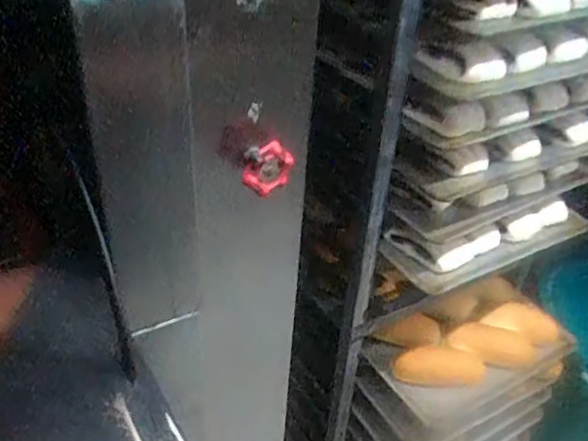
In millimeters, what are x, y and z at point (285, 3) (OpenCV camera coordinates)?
(-6, -167, 466)

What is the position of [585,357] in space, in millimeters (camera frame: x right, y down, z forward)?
(530, 249, 1103)

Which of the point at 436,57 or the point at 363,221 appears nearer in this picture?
the point at 436,57

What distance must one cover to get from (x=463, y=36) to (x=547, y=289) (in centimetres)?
63.4

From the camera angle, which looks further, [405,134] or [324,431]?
[324,431]

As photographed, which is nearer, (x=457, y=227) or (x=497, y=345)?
(x=457, y=227)

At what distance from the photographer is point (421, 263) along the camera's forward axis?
79.7 cm

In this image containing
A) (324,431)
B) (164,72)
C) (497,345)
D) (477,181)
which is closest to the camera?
(164,72)

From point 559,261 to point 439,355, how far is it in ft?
1.013

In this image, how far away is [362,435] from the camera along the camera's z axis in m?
1.013

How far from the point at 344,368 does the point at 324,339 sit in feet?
0.180

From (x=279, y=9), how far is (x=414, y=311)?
1.969ft

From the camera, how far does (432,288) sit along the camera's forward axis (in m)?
0.784

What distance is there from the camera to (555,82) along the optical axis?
2.516ft

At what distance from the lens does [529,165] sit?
0.813 meters

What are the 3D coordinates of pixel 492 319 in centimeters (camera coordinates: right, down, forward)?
(32.0, 16.0, 97.7)

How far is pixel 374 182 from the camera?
0.743 metres

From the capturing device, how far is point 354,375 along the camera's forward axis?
36.55 inches

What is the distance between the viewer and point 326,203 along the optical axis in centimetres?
79.5

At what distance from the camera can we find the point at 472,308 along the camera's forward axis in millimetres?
1013

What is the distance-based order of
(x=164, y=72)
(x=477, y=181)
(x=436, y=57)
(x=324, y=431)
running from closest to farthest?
(x=164, y=72), (x=436, y=57), (x=477, y=181), (x=324, y=431)

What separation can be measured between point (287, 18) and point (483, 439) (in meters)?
0.810

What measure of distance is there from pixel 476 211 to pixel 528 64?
203 millimetres
